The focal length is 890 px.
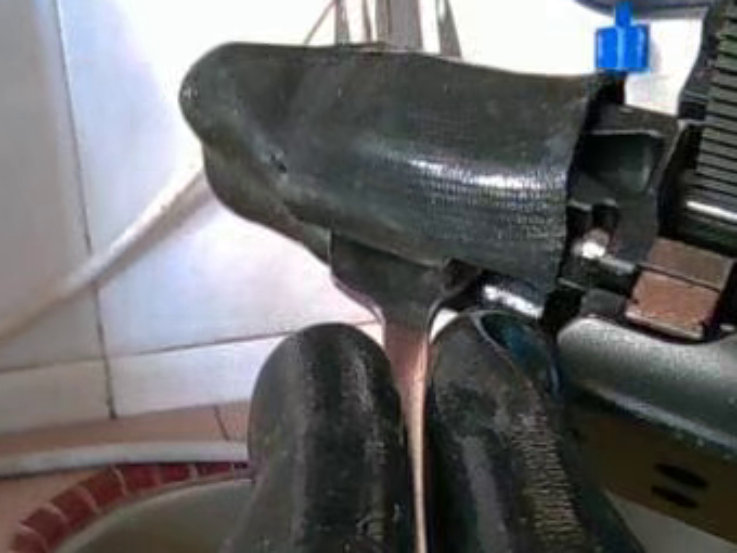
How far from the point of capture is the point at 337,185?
120 millimetres

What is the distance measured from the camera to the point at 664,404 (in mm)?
96

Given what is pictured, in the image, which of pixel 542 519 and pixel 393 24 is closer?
pixel 542 519

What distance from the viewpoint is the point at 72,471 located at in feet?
1.387

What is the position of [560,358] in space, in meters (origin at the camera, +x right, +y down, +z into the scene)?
(0.022, 0.010, 0.101)

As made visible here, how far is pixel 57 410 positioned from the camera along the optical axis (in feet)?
1.569

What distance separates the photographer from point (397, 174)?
0.113 m

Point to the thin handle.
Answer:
(421, 551)

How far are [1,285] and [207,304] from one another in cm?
11.1

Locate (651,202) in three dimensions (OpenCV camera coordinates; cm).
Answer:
(3.2, -0.8, 10.1)

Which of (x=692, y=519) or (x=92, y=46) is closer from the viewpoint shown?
(x=692, y=519)

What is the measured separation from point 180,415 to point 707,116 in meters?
0.428

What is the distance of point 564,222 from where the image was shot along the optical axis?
0.337 feet

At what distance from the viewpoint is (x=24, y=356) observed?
469 mm

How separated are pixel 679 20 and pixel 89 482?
0.443 metres

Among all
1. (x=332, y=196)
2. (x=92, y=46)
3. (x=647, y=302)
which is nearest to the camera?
(x=647, y=302)

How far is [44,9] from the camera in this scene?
1.479 feet

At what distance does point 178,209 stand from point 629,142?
40.4 cm
